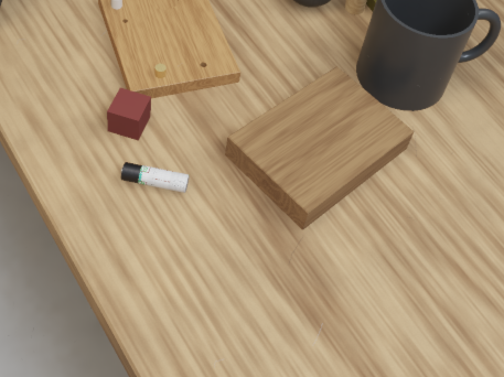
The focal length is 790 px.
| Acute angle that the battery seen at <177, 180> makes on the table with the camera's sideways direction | 10° |
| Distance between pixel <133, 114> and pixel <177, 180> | 2.5 inches |
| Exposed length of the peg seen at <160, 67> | 0.3 inches |
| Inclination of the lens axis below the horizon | 56° |
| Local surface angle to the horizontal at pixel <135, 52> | 0° |
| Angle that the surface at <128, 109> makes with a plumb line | 90° |
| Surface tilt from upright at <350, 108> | 90° |
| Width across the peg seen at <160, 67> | 0.4 inches |
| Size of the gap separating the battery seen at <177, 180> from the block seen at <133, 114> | 1.1 inches |
